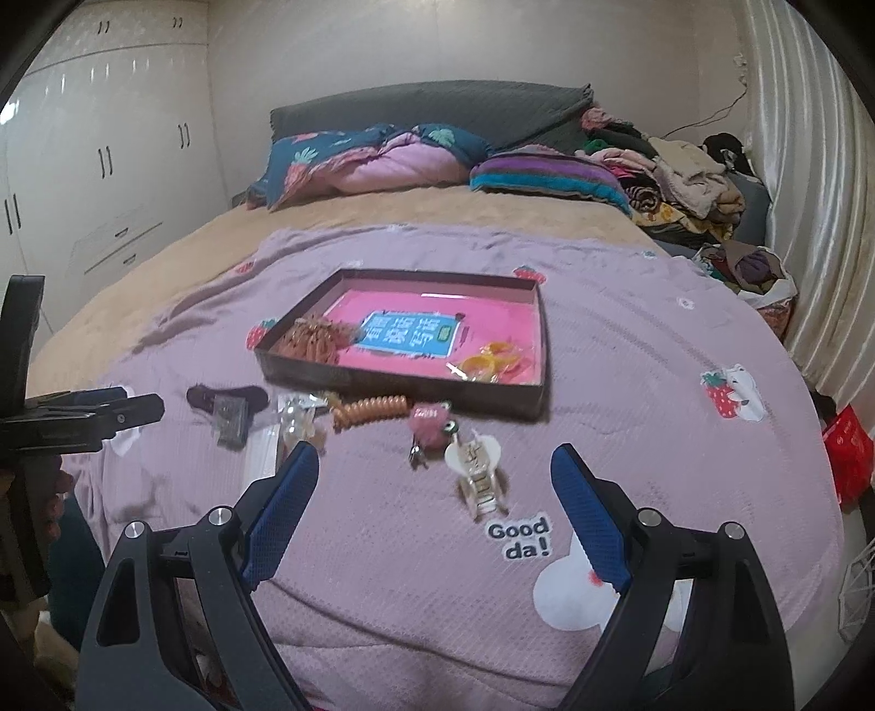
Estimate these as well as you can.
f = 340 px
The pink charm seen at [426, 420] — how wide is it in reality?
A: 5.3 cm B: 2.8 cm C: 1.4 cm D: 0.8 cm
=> B
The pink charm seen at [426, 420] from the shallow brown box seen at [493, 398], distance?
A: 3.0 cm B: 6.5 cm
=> B
